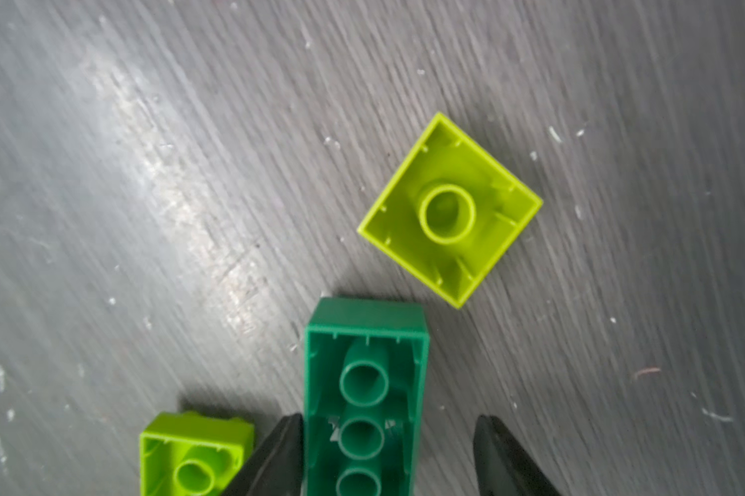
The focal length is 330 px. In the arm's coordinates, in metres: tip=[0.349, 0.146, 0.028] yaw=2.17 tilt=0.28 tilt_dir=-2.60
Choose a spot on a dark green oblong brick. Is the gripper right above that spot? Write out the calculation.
Dark green oblong brick: pixel (361, 430)
Spot straight below the gripper: (399, 431)
Error right in the image ≈ -0.011 m
Error up in the image ≈ 0.000 m
Image right, in the arm's axes = (cos(yaw), sin(yaw)) = (cos(2.17), sin(2.17)) = (-0.564, 0.826)
Image up, in the arm's axes = (-sin(yaw), cos(yaw)) = (-0.826, -0.564)
Move = error right × image right + error up × image up = -0.011 × (-0.564, 0.826) + 0.000 × (-0.826, -0.564) = (0.006, -0.009) m
Target = tip + move = (0.349, 0.146) + (0.006, -0.009) = (0.355, 0.137) m
Distance to move = √(0.006² + (-0.009)²) = 0.011 m
Lined up (within 0.02 m)? 0.011 < 0.02, so yes
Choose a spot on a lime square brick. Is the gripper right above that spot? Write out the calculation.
Lime square brick: pixel (450, 210)
Spot straight below the gripper: (399, 431)
Error right in the image ≈ 0.012 m
Error up in the image ≈ 0.058 m
Image right, in the arm's axes = (cos(yaw), sin(yaw)) = (cos(2.17), sin(2.17)) = (-0.564, 0.826)
Image up, in the arm's axes = (-sin(yaw), cos(yaw)) = (-0.826, -0.564)
Move = error right × image right + error up × image up = 0.012 × (-0.564, 0.826) + 0.058 × (-0.826, -0.564) = (-0.055, -0.023) m
Target = tip + move = (0.349, 0.146) + (-0.055, -0.023) = (0.294, 0.123) m
Distance to move = √((-0.055)² + (-0.023)²) = 0.060 m
Lined up (within 0.02 m)? 0.060 ≥ 0.02, so no
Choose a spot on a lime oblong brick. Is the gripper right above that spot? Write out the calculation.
Lime oblong brick: pixel (189, 471)
Spot straight below the gripper: (399, 431)
Error right in the image ≈ -0.070 m
Error up in the image ≈ -0.024 m
Image right, in the arm's axes = (cos(yaw), sin(yaw)) = (cos(2.17), sin(2.17)) = (-0.564, 0.826)
Image up, in the arm's axes = (-sin(yaw), cos(yaw)) = (-0.826, -0.564)
Move = error right × image right + error up × image up = -0.070 × (-0.564, 0.826) + (-0.024) × (-0.826, -0.564) = (0.059, -0.044) m
Target = tip + move = (0.349, 0.146) + (0.059, -0.044) = (0.408, 0.102) m
Distance to move = √(0.059² + (-0.044)²) = 0.074 m
Lined up (within 0.02 m)? 0.074 ≥ 0.02, so no
